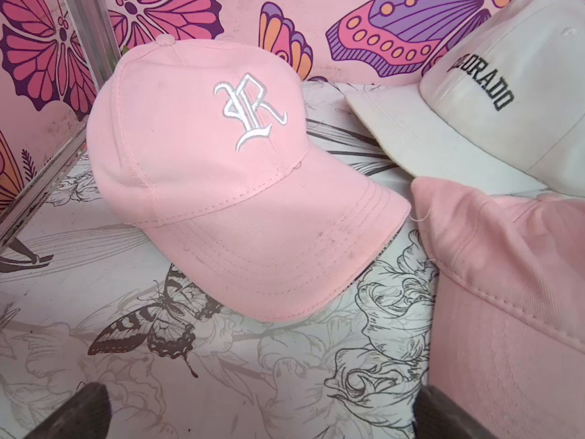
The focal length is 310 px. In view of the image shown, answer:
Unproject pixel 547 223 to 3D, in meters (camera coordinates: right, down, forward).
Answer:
(0.158, 0.003, 0.214)

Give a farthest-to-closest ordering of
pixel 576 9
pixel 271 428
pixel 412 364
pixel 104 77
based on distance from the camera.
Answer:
pixel 104 77, pixel 576 9, pixel 412 364, pixel 271 428

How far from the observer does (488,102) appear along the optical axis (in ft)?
0.890

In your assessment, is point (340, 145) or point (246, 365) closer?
point (246, 365)

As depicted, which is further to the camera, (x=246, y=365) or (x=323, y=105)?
(x=323, y=105)

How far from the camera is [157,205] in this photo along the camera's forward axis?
0.602ft

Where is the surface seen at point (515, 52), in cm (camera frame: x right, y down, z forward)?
(17.0, -12.0, 26.2)

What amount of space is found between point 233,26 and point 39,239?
0.305 metres

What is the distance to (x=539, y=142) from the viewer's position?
0.255m

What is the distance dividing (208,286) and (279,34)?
0.318 metres

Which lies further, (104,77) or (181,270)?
(104,77)

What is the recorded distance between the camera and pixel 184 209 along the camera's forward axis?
187 millimetres

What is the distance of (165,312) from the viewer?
7.51 inches

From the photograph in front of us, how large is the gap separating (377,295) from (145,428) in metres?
0.150

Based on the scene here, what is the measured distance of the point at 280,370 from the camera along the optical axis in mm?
174

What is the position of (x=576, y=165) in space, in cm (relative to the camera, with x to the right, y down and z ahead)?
(20.8, -3.7, 25.5)

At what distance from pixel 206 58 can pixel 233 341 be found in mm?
175

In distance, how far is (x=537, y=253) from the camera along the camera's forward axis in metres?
0.182

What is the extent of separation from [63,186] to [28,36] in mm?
167

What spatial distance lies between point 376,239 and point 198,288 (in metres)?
0.117

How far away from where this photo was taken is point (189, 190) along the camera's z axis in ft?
0.606

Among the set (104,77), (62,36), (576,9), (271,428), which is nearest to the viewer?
(271,428)

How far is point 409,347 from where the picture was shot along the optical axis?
188 millimetres
